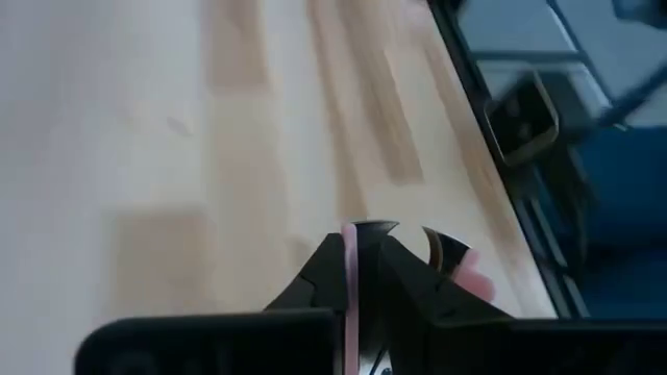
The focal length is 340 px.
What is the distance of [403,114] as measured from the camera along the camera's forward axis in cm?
22.7

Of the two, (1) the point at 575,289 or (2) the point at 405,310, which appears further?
(1) the point at 575,289

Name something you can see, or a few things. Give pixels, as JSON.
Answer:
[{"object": "pink staple remover", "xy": [471, 280]}]

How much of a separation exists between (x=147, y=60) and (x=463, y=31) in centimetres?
23.6

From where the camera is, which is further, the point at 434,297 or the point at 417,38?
the point at 417,38

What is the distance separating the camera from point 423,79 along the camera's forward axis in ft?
0.799

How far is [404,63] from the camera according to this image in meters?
0.247

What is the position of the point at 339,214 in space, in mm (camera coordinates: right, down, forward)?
(2, 13, 188)

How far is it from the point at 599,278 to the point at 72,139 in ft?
1.031

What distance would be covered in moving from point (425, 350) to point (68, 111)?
21.3cm

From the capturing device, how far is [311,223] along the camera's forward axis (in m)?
0.182

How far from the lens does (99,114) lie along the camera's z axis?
0.604 feet

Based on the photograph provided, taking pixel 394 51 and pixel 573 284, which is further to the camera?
pixel 394 51

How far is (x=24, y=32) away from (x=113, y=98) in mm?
68

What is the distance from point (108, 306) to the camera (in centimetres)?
14.7

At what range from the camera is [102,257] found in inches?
6.09

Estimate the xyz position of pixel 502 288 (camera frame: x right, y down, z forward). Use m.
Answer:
(0.094, 0.054, 0.188)

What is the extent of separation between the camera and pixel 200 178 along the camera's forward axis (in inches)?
7.09
